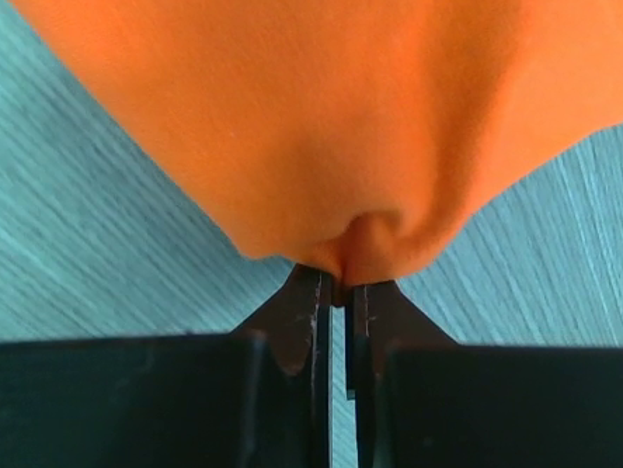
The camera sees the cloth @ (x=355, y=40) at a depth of 4 inches.
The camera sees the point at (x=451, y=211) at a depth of 5 inches.
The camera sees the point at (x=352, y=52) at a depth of 4 inches.
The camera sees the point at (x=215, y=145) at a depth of 4 inches.
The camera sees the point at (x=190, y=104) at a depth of 4 inches.
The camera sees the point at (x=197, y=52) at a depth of 4 inches.
